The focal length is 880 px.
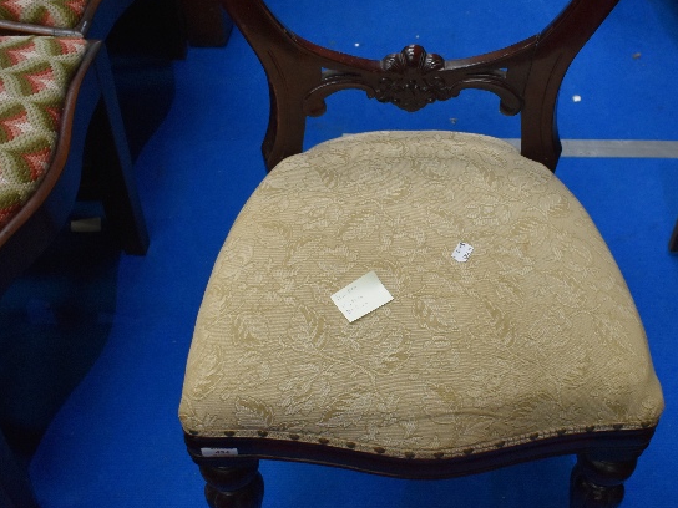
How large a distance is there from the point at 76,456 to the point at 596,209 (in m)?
1.15

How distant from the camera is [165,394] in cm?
165

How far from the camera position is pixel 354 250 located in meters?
1.12

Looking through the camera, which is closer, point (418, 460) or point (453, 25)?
point (418, 460)

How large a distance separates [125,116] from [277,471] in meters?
1.00

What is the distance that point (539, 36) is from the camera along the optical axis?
114 cm

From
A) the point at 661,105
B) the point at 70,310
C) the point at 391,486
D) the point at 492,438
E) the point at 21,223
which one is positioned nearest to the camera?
the point at 492,438

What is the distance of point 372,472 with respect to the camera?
1083mm

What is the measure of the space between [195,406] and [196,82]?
53.8 inches

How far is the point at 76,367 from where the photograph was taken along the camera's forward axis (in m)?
1.69

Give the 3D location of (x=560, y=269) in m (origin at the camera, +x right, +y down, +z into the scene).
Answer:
(0.28, 0.02, 1.09)

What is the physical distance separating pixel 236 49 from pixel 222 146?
0.40 metres

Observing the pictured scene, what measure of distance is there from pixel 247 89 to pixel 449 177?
1137mm

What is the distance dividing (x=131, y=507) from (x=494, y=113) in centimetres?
121

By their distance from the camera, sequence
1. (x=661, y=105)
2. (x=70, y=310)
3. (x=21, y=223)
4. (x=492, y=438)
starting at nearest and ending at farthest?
(x=492, y=438) → (x=21, y=223) → (x=70, y=310) → (x=661, y=105)

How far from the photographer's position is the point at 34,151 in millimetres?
1318

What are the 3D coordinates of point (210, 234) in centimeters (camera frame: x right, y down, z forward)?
(-27, -4, 190)

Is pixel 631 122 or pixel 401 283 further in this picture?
pixel 631 122

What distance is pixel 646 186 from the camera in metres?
1.93

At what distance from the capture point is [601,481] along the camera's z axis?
1.13 m

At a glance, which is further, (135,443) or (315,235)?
(135,443)

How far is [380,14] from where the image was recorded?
7.91 ft

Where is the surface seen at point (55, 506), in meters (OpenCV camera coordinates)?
(-0.46, 0.41, 1.53)
